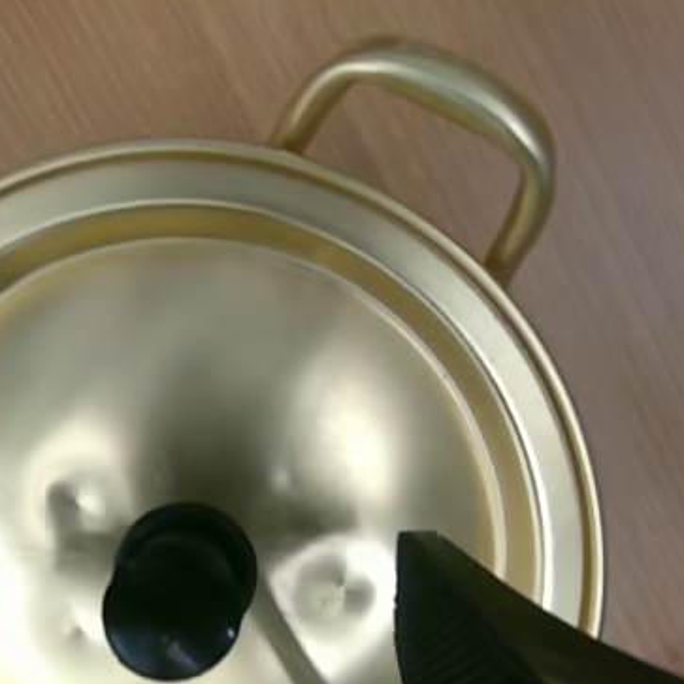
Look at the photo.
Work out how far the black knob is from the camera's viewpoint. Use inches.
4.9 inches.
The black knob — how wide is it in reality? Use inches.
1.0 inches.
